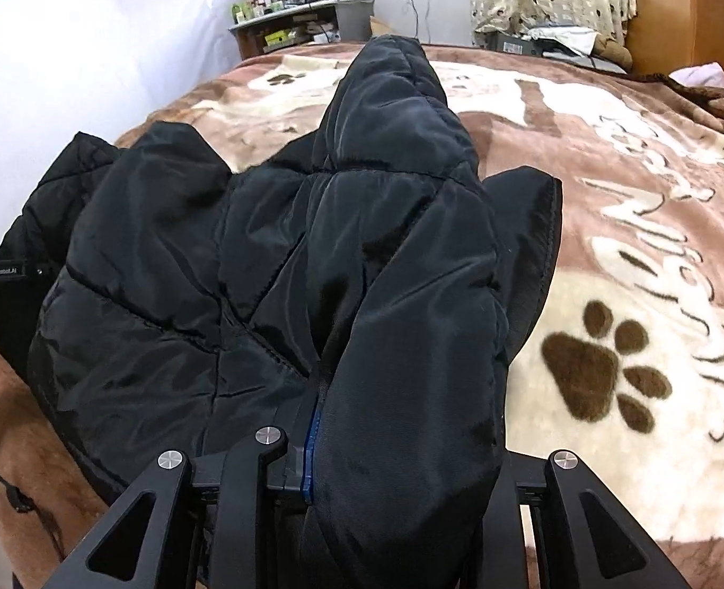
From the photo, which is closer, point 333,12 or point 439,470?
point 439,470

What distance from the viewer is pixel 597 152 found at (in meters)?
0.362

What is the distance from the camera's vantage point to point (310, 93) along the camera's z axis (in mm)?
612

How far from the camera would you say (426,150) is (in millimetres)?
109

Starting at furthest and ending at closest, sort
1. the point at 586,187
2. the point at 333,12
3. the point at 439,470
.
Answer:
the point at 333,12 → the point at 586,187 → the point at 439,470

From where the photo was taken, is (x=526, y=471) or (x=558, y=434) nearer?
(x=526, y=471)

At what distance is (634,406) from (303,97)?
73.8 cm

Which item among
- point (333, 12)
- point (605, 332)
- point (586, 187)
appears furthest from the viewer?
point (333, 12)

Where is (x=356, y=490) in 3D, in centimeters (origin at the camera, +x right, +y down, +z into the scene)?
(-0.1, 4.2, 6.1)

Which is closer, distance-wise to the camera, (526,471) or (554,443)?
(526,471)

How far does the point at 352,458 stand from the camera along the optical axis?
0.066m

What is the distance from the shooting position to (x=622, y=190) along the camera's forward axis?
0.310 meters

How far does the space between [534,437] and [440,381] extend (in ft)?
0.522

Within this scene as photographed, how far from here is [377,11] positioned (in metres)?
1.354

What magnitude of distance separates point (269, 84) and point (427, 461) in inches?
35.88

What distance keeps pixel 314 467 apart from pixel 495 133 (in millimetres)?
474

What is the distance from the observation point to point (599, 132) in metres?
0.405

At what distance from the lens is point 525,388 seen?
201mm

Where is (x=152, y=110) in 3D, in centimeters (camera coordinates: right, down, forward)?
(-98.1, -85.6, 111.6)

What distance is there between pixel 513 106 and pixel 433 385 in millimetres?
602

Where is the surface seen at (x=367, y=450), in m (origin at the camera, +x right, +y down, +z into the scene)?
(0.001, 0.034, 0.066)

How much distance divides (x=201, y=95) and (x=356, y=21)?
1.122 meters

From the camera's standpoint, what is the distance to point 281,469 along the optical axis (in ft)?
0.224
